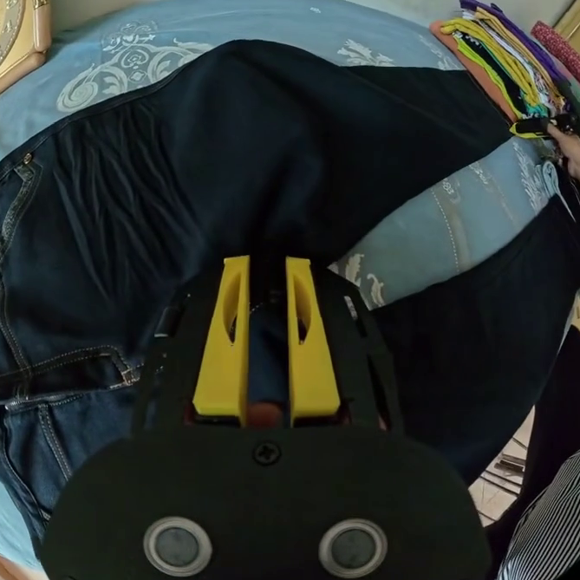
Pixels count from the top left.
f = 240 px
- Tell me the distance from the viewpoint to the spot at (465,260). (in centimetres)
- 35.3 cm.
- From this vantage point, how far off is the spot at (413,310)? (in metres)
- 0.303 m.
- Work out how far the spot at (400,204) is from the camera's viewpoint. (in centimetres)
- 33.2 cm.
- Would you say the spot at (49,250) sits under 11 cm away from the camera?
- No.
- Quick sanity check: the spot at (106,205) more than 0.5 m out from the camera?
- No.
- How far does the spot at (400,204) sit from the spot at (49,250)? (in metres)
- 0.476 m.
